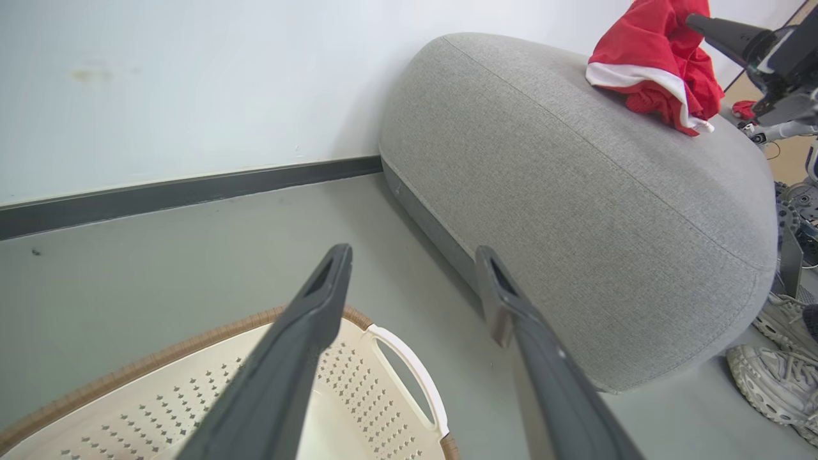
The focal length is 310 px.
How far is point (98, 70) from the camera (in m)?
0.296
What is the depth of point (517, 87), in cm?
37.2
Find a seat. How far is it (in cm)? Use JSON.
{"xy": [575, 224], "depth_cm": 33.7}
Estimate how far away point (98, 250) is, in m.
0.369
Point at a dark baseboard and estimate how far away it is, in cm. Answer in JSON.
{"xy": [179, 194], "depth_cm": 44.3}
